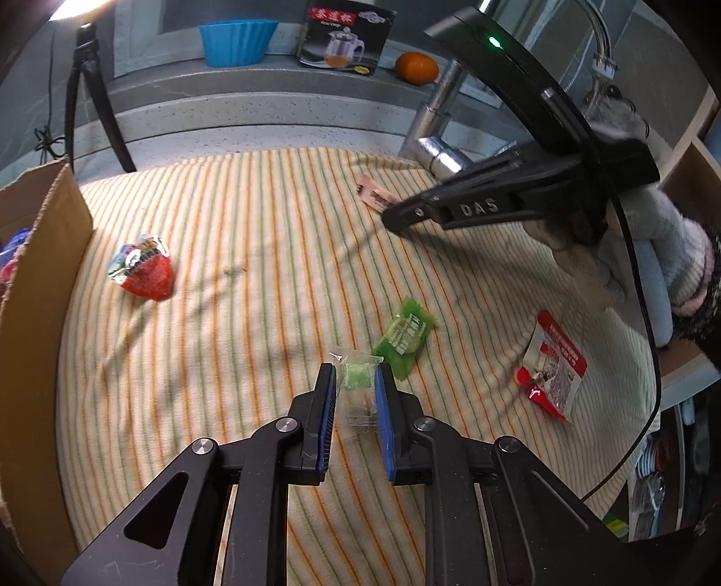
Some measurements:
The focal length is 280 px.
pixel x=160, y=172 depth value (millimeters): 187
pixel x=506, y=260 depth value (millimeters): 239
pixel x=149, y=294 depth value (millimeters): 126
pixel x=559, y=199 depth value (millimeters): 86
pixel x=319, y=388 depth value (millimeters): 102
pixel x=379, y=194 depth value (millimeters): 204
